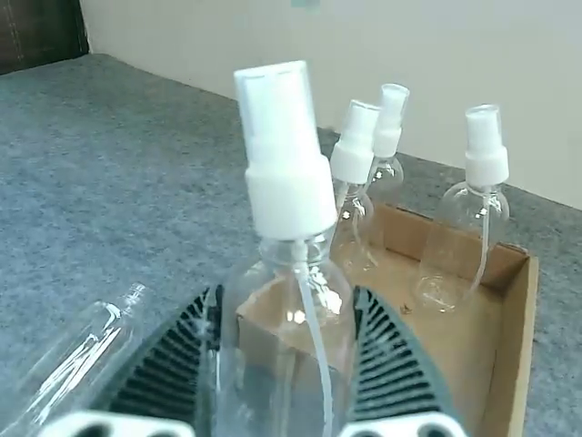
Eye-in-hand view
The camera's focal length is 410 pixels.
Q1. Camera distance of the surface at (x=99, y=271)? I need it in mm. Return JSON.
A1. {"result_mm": 297}

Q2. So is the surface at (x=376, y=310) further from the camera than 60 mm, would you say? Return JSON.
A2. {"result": true}

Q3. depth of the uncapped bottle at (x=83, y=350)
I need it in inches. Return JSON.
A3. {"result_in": 9.7}

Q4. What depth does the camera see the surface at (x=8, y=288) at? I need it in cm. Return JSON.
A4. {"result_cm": 27.8}

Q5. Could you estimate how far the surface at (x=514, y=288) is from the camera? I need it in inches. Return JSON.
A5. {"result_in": 11.3}

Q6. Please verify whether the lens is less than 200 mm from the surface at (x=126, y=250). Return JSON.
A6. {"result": false}

